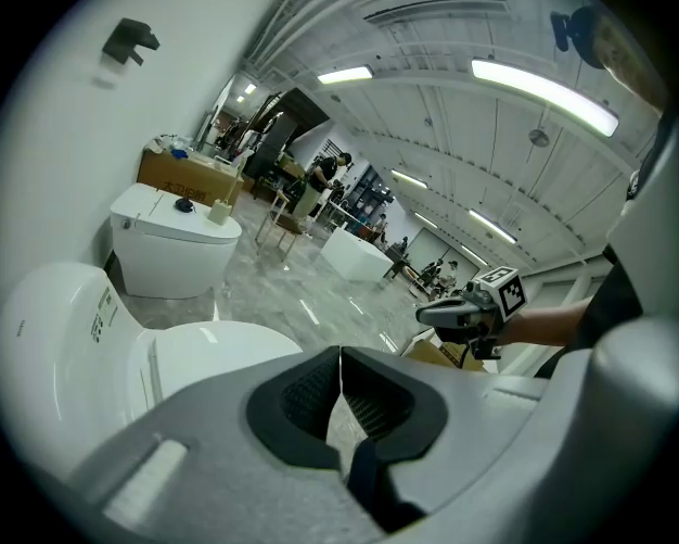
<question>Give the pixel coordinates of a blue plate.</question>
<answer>not in frame</answer>
<question>What's the camera depth reading for the lid at pixel (209, 350)?</question>
<answer>about 38 cm</answer>
